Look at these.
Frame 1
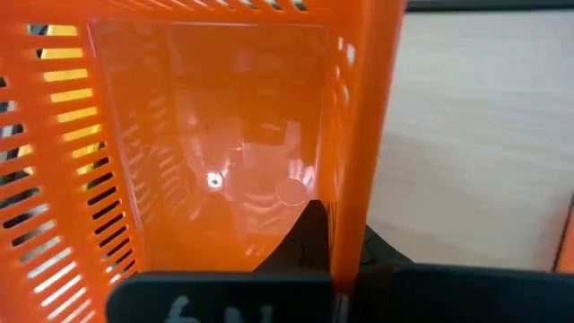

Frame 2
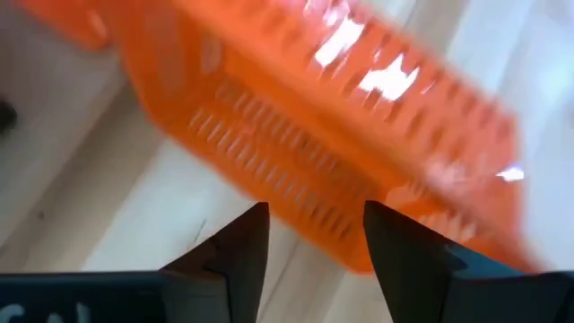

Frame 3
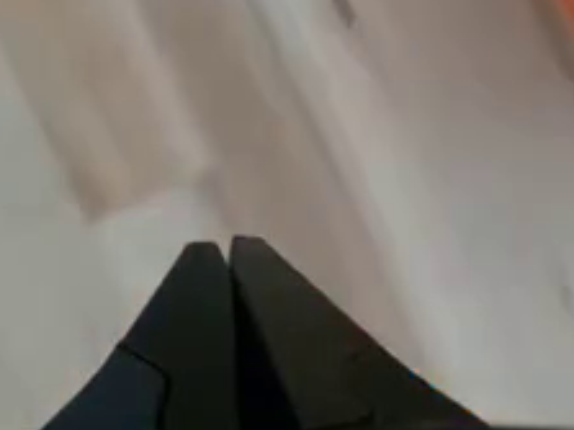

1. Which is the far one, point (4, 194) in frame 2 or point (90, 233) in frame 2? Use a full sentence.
Of point (4, 194) in frame 2 and point (90, 233) in frame 2, the more distant from the viewpoint is point (90, 233) in frame 2.
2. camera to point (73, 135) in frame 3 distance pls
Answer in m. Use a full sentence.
Relative to the camera, point (73, 135) in frame 3 sits at a depth of 0.259 m.
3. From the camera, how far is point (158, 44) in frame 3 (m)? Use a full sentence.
Point (158, 44) in frame 3 is at a depth of 0.256 m.
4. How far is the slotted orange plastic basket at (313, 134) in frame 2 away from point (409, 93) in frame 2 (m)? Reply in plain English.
Straight-line distance, the slotted orange plastic basket at (313, 134) in frame 2 to point (409, 93) in frame 2: 0.077 m.
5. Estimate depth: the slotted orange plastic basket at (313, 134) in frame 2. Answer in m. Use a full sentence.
The slotted orange plastic basket at (313, 134) in frame 2 sits 0.171 m from the camera.
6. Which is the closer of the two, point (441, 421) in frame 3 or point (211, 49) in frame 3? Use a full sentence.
Of point (211, 49) in frame 3 and point (441, 421) in frame 3, the one nearer the lens is point (441, 421) in frame 3.
